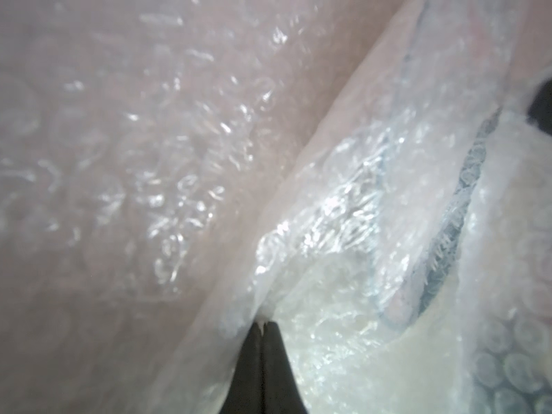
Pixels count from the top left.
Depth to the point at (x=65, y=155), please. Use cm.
5.2 cm
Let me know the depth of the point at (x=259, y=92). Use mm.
80 mm
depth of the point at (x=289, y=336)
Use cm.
10.9 cm
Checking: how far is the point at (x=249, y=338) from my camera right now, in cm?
8.3 cm
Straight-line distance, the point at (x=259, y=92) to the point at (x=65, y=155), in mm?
59 mm
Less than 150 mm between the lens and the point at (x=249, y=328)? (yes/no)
yes
